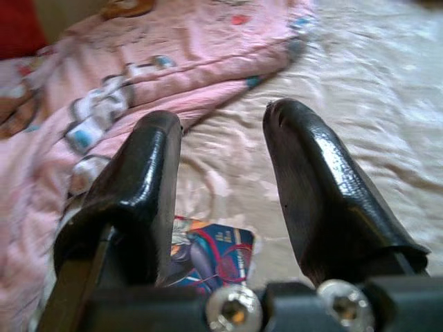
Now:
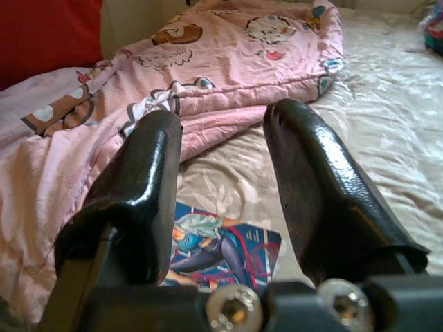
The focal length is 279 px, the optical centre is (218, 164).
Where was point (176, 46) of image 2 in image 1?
[128, 20]
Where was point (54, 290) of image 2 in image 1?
on the gripper
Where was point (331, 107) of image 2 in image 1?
[304, 74]
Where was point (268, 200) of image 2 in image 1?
[240, 191]
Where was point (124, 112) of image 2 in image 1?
[68, 111]
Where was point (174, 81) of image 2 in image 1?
[128, 64]
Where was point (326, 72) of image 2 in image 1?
[296, 34]
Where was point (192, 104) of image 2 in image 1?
[148, 89]
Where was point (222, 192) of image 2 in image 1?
[189, 188]
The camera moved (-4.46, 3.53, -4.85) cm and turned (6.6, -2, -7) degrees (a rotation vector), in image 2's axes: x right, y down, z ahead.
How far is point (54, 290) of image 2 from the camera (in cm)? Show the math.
In image 1: it moves with the camera, so can't triangulate
Depth ≈ 5.9 cm
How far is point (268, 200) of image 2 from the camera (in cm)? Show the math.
In image 1: (240, 191)
Lens distortion: small
Corrected for the turn = (240, 191) rotated by (-6.6, 2, 7) degrees = (245, 227)
Parallax in y = 227 - 200 = 27 px
Pixels from centre = 227 - 164 = 63 px
Depth = (focal length × move down - pixels from centre × move ahead) / parallax = (279 × 3.53 - 63 × (-4.85)) / 27 = (984.87 - (-305.55)) / 27 = 1290.42 / 27 = 47.8 cm
